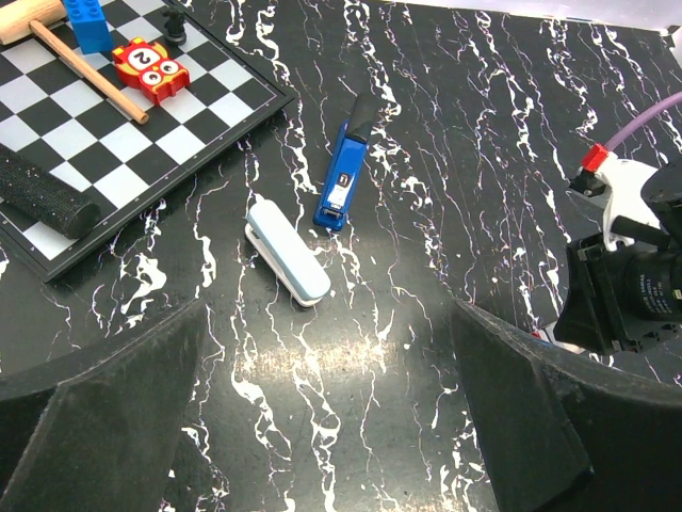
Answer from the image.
| remaining TCP advance to the checkerboard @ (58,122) | 0.28 metres |
| forward reach from the gripper tips to the blue block @ (86,16) | 0.37 metres |
| lateral correction for the black cylinder @ (38,194) | 0.24 metres to the left |
| remaining TCP advance to the stapler @ (271,232) | 0.18 metres |
